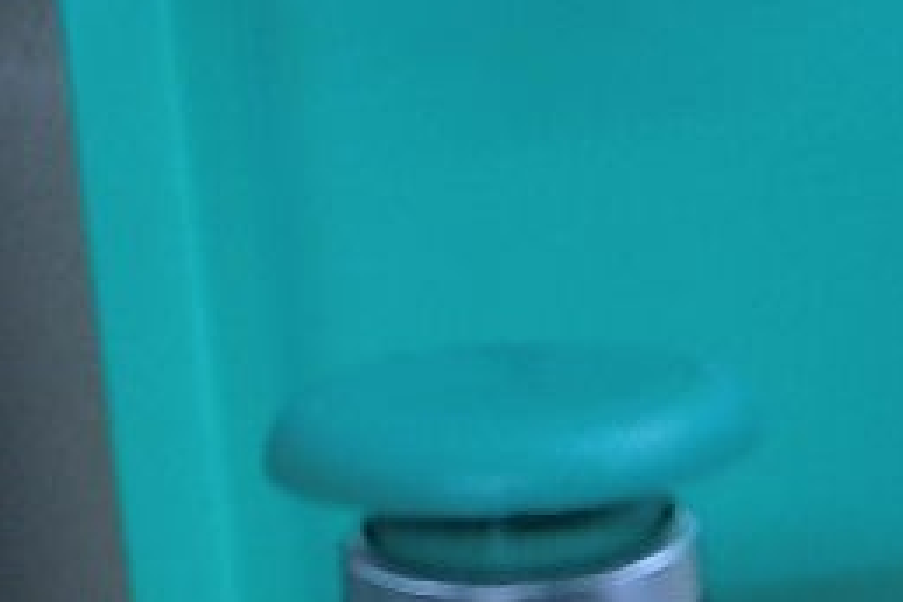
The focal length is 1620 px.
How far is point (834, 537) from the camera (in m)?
0.253
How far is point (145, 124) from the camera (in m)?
0.209
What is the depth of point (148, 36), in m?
0.208
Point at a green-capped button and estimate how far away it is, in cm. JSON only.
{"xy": [474, 432], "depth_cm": 13.2}
